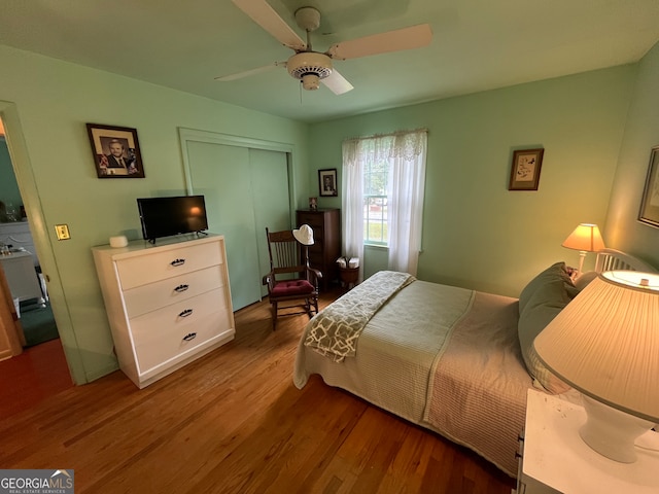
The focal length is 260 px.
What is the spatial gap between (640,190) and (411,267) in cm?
199

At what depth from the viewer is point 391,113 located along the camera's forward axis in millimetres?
3145

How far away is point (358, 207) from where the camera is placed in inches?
140

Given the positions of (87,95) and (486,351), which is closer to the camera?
(486,351)

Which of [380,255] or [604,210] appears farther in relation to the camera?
[380,255]

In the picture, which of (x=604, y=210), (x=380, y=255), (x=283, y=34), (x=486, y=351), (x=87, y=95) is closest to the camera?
(x=283, y=34)

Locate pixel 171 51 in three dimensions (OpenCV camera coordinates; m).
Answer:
(-1.06, -1.31, 1.72)

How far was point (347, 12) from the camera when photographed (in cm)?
139

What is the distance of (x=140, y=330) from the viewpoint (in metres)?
1.94

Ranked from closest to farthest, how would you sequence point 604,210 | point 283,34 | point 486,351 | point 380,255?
point 283,34 < point 486,351 < point 604,210 < point 380,255

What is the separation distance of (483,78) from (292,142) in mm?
2316

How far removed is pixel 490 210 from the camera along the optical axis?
2.78 meters

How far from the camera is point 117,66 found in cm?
190

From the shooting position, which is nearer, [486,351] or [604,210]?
[486,351]

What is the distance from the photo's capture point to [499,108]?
8.44 feet

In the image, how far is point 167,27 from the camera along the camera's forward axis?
1.46 meters

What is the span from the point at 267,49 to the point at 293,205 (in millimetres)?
2215

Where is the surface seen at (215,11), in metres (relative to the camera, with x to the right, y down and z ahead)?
(-0.59, -1.23, 1.34)

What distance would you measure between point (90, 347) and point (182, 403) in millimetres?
960

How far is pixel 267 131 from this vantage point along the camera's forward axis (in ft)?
10.7

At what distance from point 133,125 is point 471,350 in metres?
3.05

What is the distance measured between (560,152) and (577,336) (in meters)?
2.52

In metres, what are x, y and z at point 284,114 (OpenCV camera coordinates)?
(-0.58, -1.71, 3.31)
